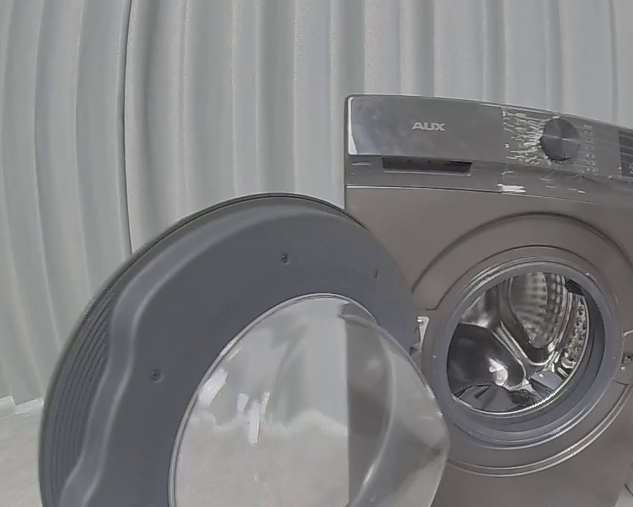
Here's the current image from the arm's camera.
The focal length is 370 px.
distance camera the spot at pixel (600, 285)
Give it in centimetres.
47.7 cm
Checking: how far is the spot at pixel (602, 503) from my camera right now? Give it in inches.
19.9 in
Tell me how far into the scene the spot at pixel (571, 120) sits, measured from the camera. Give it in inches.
18.0 in
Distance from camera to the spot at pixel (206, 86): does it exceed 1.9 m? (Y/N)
N
